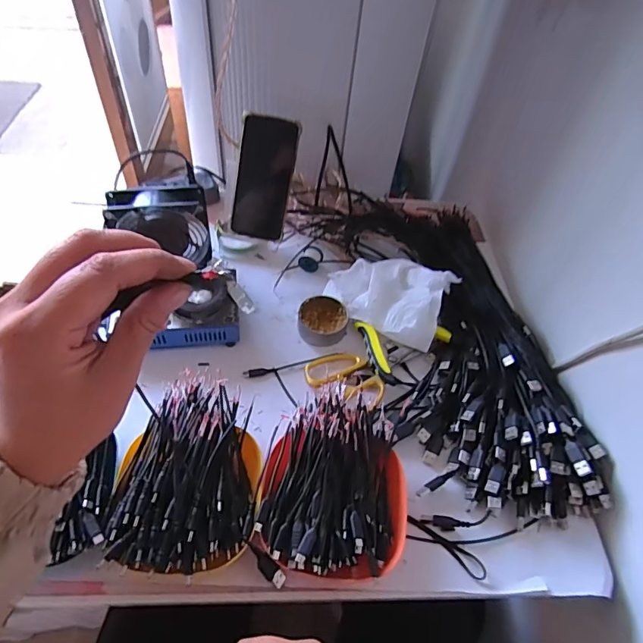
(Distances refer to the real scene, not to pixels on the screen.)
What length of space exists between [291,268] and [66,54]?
6.544 ft

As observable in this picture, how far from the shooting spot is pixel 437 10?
102.0 cm

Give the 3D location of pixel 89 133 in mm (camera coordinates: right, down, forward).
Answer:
(-835, -677, 1682)

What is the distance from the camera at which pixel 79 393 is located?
0.712ft

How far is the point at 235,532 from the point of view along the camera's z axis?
41.5 centimetres

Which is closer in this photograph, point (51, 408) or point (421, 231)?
point (51, 408)

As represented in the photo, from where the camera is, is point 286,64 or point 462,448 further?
point 286,64

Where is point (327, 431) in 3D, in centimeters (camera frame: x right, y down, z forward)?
(0.6, 10.7, 45.9)

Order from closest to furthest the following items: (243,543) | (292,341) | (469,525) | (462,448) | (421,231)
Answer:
(243,543) < (469,525) < (462,448) < (292,341) < (421,231)

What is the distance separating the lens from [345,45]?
2.007ft

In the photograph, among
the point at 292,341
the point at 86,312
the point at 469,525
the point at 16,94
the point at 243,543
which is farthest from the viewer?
the point at 16,94

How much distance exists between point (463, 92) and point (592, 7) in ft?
1.251

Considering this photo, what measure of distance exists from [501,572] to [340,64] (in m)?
0.627

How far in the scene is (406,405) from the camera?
53.9 centimetres

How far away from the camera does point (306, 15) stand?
0.593 meters

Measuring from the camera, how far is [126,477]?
1.449 feet

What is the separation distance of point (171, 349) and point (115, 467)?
156 mm

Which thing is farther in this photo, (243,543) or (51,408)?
(243,543)

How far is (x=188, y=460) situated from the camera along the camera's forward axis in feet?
1.420

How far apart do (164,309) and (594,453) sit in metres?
0.453

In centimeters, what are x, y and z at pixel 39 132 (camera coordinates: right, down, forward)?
(-100.4, -67.2, 166.5)

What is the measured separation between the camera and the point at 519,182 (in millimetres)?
662

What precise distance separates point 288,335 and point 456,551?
305mm
